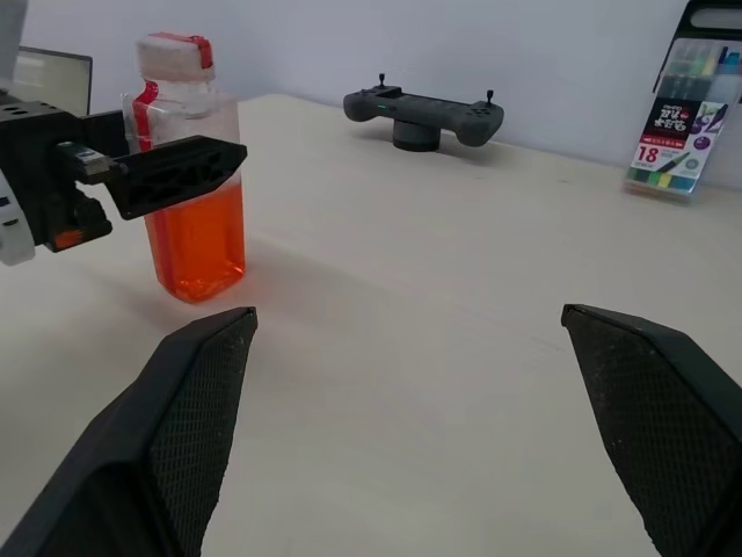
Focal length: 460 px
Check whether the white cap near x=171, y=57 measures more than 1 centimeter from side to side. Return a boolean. True
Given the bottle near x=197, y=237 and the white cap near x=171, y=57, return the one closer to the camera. white cap
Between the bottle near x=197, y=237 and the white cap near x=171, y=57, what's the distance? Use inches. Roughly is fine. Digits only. 4
